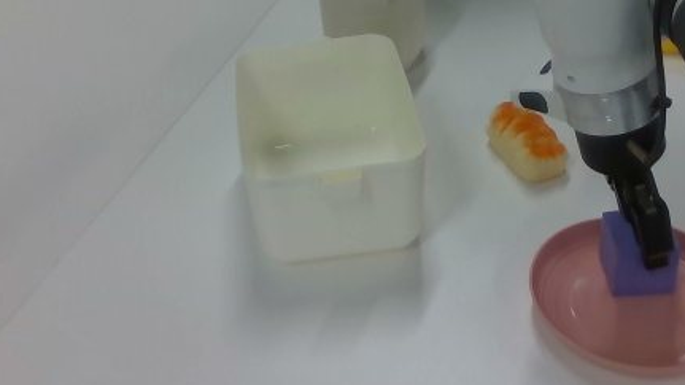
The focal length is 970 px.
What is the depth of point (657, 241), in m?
0.870
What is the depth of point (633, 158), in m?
0.835
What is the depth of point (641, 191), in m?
0.855
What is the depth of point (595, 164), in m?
0.858
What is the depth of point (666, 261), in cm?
90.8
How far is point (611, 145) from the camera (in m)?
0.830
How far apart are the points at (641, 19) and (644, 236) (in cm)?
20.6
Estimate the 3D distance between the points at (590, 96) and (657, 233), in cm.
15.0
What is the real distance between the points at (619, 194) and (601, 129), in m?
0.097
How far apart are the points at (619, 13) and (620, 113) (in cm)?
9.7
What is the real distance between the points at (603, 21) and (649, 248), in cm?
23.6
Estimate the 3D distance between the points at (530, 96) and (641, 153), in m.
0.107
